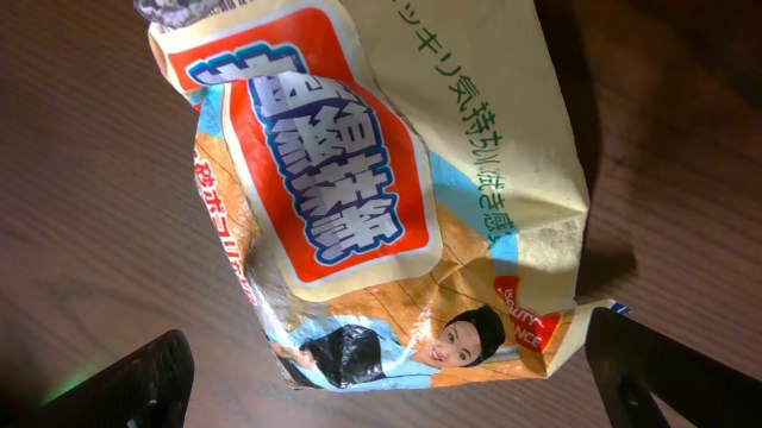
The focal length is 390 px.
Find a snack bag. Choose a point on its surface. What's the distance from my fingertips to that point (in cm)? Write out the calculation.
Where the fingertips would meet: at (376, 354), depth ≈ 9.5 cm
Snack bag: at (389, 180), depth ≈ 10.1 cm
Forward = object depth - fingertip depth = 10.1 - 9.5 = 0.6 cm
Right of the fingertips ≈ 0.3 cm
Down from the fingertips ≈ -4.3 cm
Distance = sqrt(forward^2 + right^2 + down^2) = sqrt(0.6^2 + 0.3^2 + (-4.3)^2) = 4.4 cm
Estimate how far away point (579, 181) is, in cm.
10.4
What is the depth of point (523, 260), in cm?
11.7
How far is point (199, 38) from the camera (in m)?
0.07
